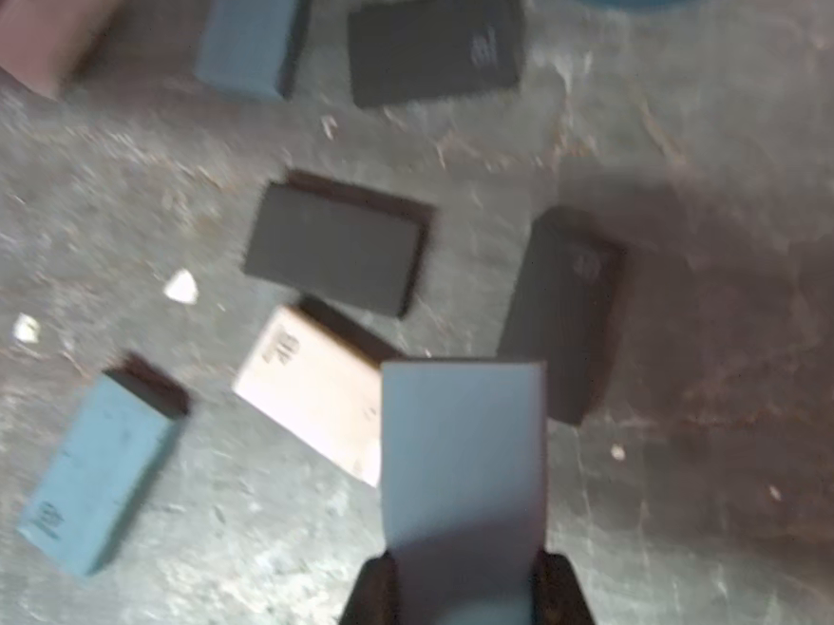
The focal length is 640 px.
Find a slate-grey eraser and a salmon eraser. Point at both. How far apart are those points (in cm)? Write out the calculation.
Slate-grey eraser: at (118, 444), depth ≈ 16.8 cm
Salmon eraser: at (55, 12), depth ≈ 18.5 cm
Gap across the image ≈ 11.5 cm
Depth gap = 18.5 − 16.8 = 1.7 cm
Total distance = √(gap across the image² + depth gap²) = √(11.5² + 1.7²) = 11.6 cm
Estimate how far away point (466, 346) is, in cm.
17.1
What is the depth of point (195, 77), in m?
0.189
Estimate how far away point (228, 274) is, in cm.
18.1
